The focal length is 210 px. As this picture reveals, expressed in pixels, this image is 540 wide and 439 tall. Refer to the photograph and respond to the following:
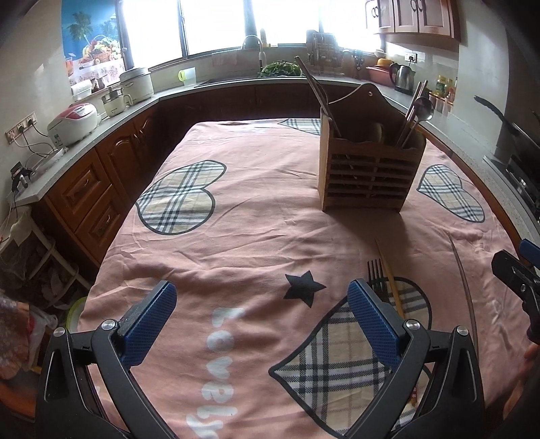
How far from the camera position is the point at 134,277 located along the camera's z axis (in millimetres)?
239

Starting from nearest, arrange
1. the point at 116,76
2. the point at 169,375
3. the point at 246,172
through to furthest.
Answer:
the point at 169,375, the point at 246,172, the point at 116,76

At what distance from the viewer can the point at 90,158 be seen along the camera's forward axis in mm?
714

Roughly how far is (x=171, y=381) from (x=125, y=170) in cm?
118.3

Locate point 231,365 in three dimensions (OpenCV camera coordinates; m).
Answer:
(-0.028, 0.141, 0.168)

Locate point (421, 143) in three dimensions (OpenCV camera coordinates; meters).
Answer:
(0.222, -0.107, 0.207)

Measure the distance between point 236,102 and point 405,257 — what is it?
1385 mm

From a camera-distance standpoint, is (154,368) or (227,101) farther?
(227,101)

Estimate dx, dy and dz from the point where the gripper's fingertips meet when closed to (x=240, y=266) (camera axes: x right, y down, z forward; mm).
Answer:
(-23, 19, 113)

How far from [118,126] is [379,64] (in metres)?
2.017

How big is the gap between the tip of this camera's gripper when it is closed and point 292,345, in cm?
10.4

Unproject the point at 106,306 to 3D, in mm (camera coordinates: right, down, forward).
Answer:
(-207, 114, 208)

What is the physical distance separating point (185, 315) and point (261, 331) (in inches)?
3.43

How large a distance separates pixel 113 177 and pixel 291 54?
1656 millimetres

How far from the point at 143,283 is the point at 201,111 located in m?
1.397

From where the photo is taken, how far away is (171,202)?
34.3 cm

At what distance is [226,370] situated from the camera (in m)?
0.164

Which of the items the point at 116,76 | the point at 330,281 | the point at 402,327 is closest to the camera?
the point at 402,327

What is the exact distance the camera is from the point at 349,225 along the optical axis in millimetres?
279

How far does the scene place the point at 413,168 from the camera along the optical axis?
0.233 meters

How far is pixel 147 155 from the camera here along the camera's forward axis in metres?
1.197

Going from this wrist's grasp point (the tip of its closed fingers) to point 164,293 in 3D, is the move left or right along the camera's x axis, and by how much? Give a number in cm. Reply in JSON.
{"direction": "left", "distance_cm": 5.0}

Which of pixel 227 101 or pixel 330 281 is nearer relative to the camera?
pixel 330 281

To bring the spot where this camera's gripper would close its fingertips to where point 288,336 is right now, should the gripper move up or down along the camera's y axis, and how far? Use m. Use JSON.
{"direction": "down", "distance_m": 0.080}

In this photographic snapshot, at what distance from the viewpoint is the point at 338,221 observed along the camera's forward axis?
287 mm

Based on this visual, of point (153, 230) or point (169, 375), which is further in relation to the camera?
point (153, 230)

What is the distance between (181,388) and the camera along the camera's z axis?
0.147 metres
